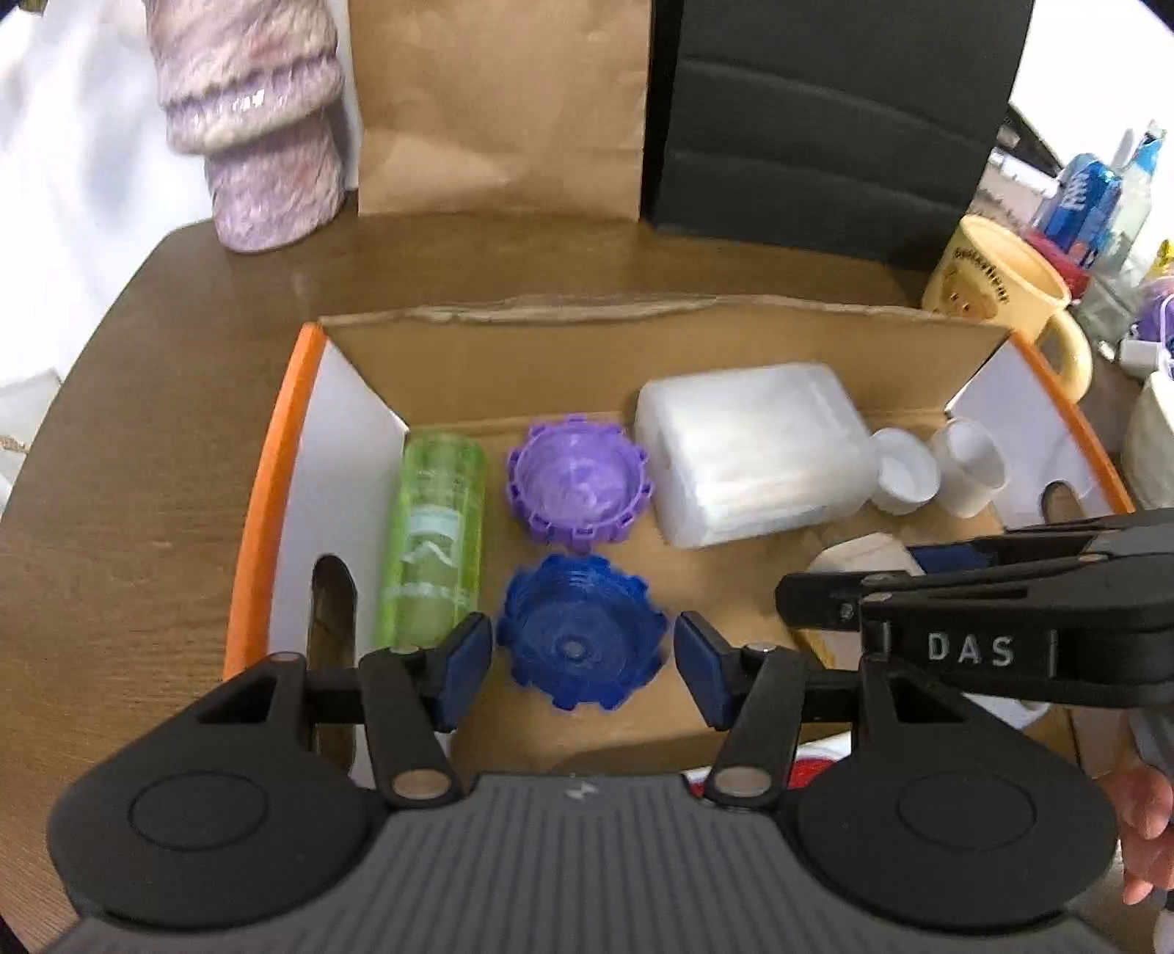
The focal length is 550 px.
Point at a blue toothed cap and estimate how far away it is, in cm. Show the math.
Position in the image: (584, 639)
Edge pixels: (506, 592), (655, 674)
Span in the image = √((655 - 506)² + (674 - 592)²) = 170 px
Real span ≈ 5.1 cm
Depth = focal length · real span / span in the image = 550 · 5.1 / 170 = 16.5 cm
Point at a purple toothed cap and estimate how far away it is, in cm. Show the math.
Position in the image: (577, 481)
Edge pixels: (509, 500), (646, 468)
Span in the image = √((646 - 509)² + (500 - 468)²) = 141 px
Real span ≈ 5.2 cm
Depth = focal length · real span / span in the image = 550 · 5.2 / 141 = 20.3 cm
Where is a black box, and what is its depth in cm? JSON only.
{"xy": [830, 118], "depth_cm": 26.9}
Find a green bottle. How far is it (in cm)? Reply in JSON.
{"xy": [434, 529], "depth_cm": 17.5}
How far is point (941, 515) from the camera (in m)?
0.23
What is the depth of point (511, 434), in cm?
23.2
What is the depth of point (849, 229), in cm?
33.7
